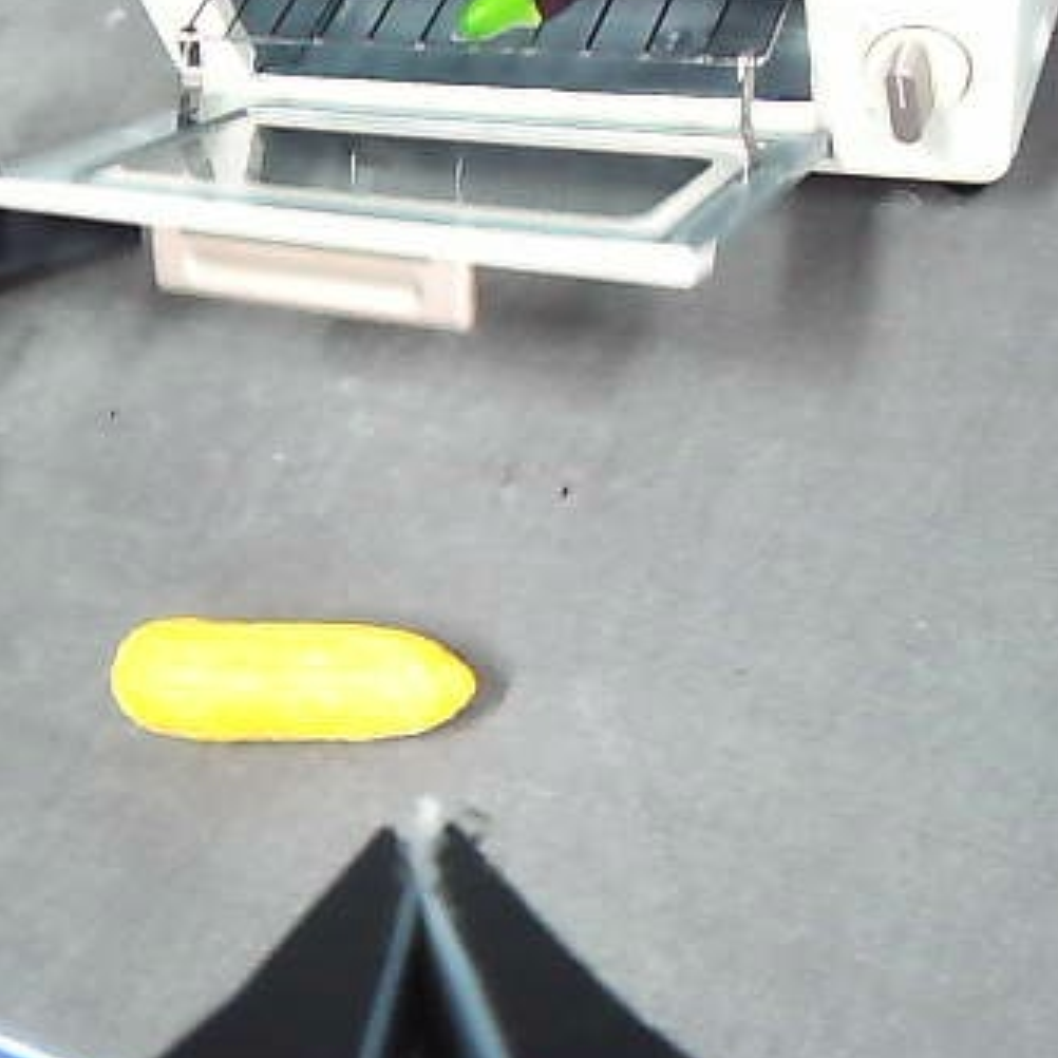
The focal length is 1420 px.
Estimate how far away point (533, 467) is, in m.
0.560
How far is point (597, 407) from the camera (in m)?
0.567
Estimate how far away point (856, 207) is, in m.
0.581
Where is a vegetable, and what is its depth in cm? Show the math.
Position in the image: (213, 682)
Edge pixels: (112, 679), (473, 679)
Size in pixels = 473 - 112 = 361 px
True size ≈ 13.3 cm
Distance from the camera = focal length · true size / size in pixels = 1420 · 13.3 / 361 = 52.3 cm
